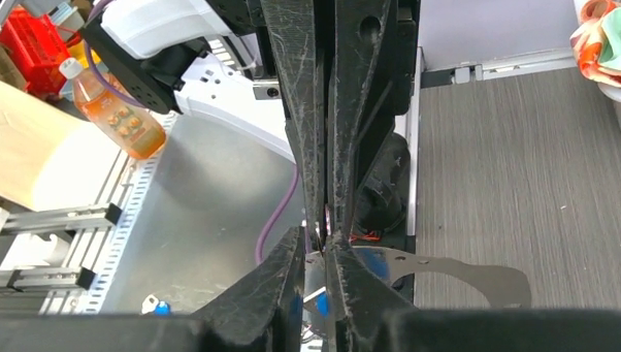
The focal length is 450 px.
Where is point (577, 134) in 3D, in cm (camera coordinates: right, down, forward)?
(33.2, -5.1, 54.3)

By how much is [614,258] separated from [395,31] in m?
0.420

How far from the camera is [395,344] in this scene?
0.124 feet

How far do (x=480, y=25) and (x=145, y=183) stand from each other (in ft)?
2.012

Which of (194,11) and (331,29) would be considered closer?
(331,29)

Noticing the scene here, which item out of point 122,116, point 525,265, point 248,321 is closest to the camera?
point 248,321

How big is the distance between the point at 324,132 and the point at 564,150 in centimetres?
48.6

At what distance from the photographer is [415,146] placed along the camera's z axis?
2.045 ft

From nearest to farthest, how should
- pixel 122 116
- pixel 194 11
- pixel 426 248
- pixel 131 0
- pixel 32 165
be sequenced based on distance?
pixel 194 11
pixel 131 0
pixel 426 248
pixel 122 116
pixel 32 165

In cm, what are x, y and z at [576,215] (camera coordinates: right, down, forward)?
(29.8, 4.4, 48.9)

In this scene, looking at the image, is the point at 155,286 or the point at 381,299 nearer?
the point at 381,299

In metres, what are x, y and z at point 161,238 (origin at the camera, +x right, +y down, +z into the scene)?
(-0.233, 0.099, 0.704)

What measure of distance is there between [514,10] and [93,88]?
2.158ft

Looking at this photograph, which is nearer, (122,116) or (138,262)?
(138,262)

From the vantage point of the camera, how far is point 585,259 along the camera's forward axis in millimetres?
459

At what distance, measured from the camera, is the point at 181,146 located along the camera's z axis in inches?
32.13

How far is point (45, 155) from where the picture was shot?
5.367ft

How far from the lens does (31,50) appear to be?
2630 millimetres

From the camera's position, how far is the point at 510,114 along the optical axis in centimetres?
59.8

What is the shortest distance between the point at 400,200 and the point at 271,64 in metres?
0.368

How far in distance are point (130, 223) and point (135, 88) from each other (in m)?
0.331

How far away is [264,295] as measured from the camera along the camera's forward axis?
3.48 inches

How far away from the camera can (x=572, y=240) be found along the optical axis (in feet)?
1.560
